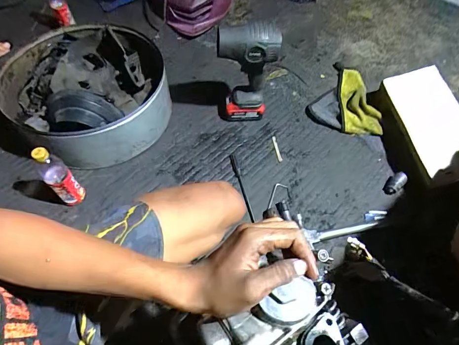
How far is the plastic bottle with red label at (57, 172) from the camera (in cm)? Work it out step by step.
Edges: (32, 149), (81, 202)
True size parallel to the image plane ~ 16.7 cm
Size in pixels = sqrt((81 - 32)**2 + (202 - 149)**2) = 72 px
Focal length ~ 310 px
Depth = focal length * true size / size in pixels = 310 * 16.7 / 72 = 71.9 cm
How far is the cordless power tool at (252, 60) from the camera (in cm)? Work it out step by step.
Edges: (249, 22), (249, 120)
True size parallel to the image plane ~ 26.9 cm
Size in pixels = 120 - 22 = 98 px
Depth = focal length * true size / size in pixels = 310 * 26.9 / 98 = 85.1 cm
